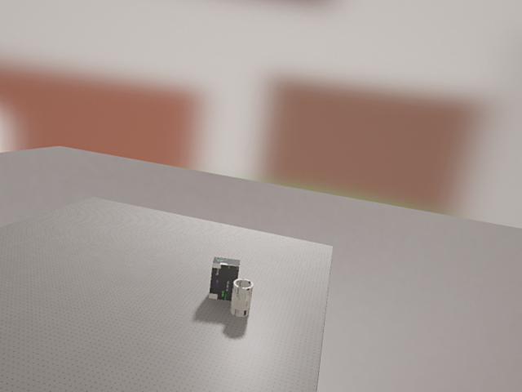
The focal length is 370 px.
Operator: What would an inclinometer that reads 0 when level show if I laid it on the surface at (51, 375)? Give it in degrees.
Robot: approx. 0°
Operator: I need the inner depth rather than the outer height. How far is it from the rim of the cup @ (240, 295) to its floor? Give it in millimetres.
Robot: approx. 76 mm
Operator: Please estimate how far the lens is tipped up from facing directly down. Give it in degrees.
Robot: approx. 76°
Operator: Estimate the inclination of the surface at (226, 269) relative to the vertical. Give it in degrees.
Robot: approx. 1°
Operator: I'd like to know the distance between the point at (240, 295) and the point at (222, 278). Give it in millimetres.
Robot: approx. 89 mm
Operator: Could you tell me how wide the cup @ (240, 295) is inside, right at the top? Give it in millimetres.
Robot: approx. 42 mm
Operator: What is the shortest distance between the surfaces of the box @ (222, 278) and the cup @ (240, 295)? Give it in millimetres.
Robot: approx. 23 mm
